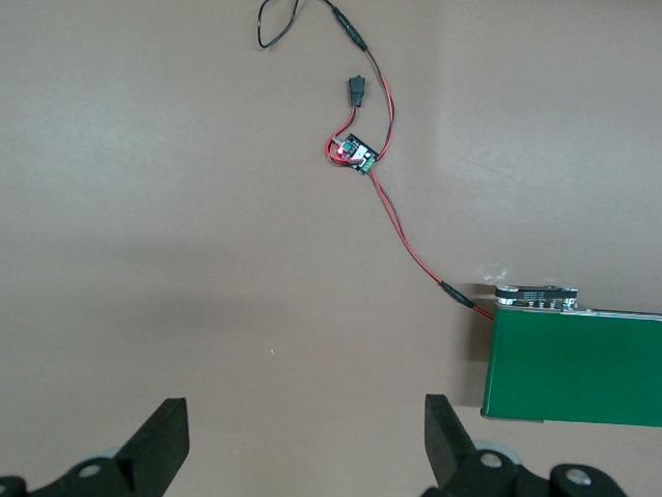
Prompt: How much distance separates the camera from the point at (610, 367) (inches)? Digits only.
Response: 20.5

Prompt: In the actual world, the point at (610, 367) is how far from the point at (563, 267) (inches)? Digits only.
Response: 5.7

Prompt: For this image, determine the depth of the point at (459, 482). [inches] Digits only.
Response: 3.7

Prompt: How much farther off is the point at (579, 428) than the point at (503, 294) (inches)? Digits only.
Response: 3.5

Prompt: How far are the point at (624, 440) and the point at (579, 428) from each other (inches)? Digits only.
Response: 2.9

Prompt: What distance is there between the point at (590, 147) and the point at (459, 482) (inches)? Digits only.
Response: 23.6

